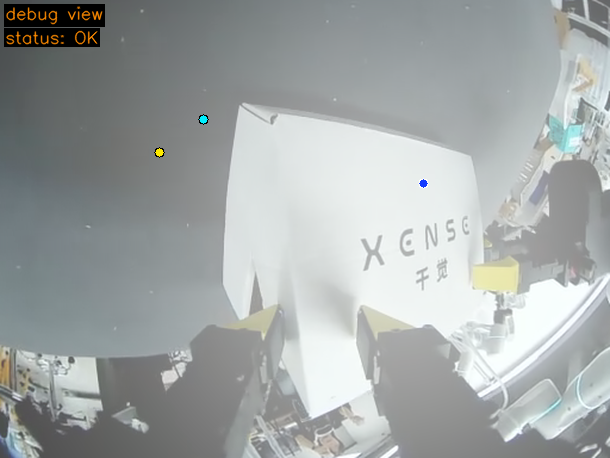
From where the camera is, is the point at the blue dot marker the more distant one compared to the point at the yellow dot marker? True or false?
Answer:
True
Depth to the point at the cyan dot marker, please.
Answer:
~0.113 metres
